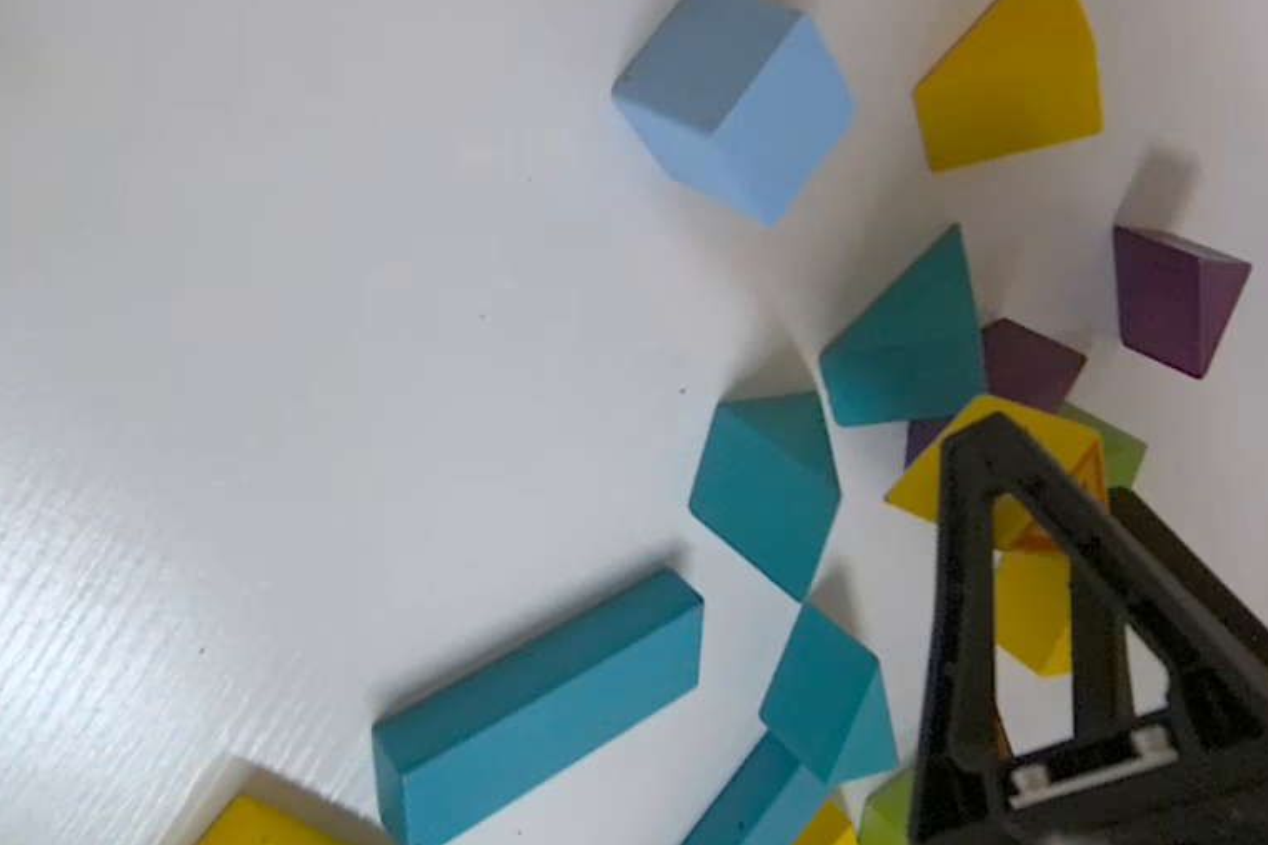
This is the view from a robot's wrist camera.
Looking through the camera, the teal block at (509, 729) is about 0.26 metres away.
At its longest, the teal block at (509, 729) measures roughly 0.09 metres.
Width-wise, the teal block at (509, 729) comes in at 0.03 metres.
